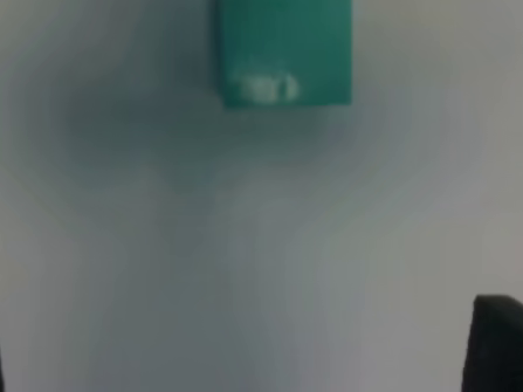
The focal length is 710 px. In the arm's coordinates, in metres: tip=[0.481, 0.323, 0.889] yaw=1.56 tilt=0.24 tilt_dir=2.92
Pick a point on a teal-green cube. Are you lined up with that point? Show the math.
Teal-green cube: at (284, 40)
Going straight down, the gripper lands at: (211, 165)
Error right in the image ≈ 0.023 m
Error up in the image ≈ 0.045 m
Image right, in the arm's axes = (cos(yaw), sin(yaw)) = (cos(1.56), sin(1.56)) = (0.011, 1.000)
Image up, in the arm's axes = (-sin(yaw), cos(yaw)) = (-1.000, 0.011)
Move = error right · image right + error up · image up = 0.023 · (0.011, 1.000) + 0.045 · (-1.000, 0.011) = (-0.045, 0.023) m
Target = tip + move = (0.481, 0.323) + (-0.045, 0.023) = (0.436, 0.346) m
Length of the move = √((-0.045)² + 0.023²) = 0.051 m
Lined up (within 0.02 m)? 0.051 ≥ 0.02, so no
